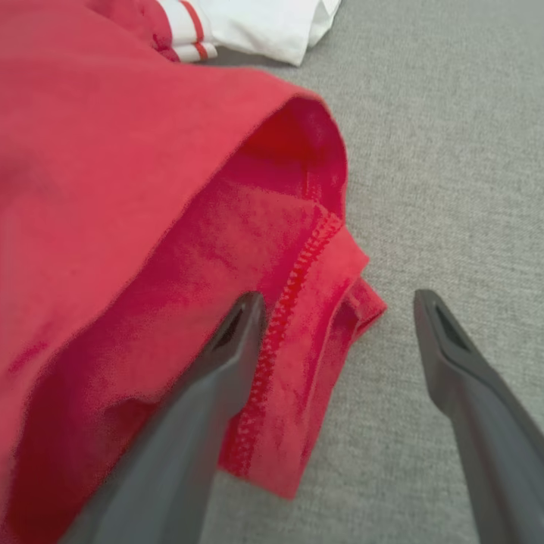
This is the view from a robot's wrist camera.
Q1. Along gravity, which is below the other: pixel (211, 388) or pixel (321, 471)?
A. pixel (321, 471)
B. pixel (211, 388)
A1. A

